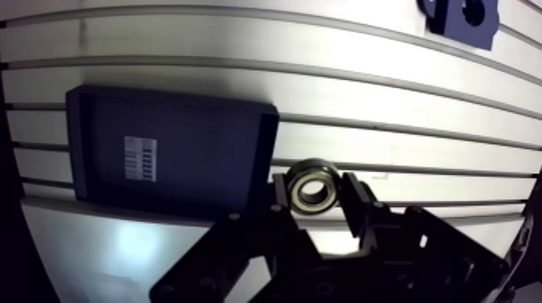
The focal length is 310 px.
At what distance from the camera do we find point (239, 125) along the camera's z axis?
1.000ft

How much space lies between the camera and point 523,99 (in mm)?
311

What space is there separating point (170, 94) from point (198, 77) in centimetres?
3.2

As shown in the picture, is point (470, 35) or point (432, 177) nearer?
point (470, 35)

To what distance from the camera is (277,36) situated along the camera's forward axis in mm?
275

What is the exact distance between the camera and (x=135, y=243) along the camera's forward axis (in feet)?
1.16

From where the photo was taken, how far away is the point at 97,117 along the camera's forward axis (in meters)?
0.29

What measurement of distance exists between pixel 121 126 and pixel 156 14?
11.8 centimetres

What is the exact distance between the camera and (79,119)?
0.27 meters

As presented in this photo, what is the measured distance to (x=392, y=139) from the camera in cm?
32.6

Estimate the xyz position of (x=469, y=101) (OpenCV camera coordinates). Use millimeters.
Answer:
(257, -65, 312)

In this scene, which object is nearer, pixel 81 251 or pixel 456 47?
pixel 456 47

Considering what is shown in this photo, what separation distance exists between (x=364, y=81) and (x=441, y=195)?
20.0cm

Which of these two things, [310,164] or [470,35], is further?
[470,35]

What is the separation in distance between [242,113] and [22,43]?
263 mm

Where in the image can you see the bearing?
[313, 185]

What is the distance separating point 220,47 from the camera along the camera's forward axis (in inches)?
10.89

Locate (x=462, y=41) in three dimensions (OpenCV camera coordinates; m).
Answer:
(0.212, -0.118, 0.256)
